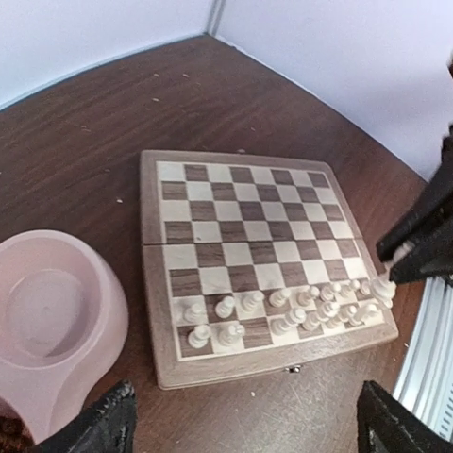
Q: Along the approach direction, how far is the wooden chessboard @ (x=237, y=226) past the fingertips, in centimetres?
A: ~27.6 centimetres
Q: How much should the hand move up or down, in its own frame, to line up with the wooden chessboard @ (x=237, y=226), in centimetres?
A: Down by 5.4 centimetres
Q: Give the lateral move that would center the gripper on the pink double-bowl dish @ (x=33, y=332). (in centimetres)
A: Left by 20.2 centimetres
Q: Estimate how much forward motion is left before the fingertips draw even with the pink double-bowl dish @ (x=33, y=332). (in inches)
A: ~4.8 inches
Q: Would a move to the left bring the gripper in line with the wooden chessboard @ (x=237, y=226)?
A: Yes
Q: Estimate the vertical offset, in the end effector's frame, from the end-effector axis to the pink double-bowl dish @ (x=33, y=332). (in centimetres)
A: Down by 9.8 centimetres
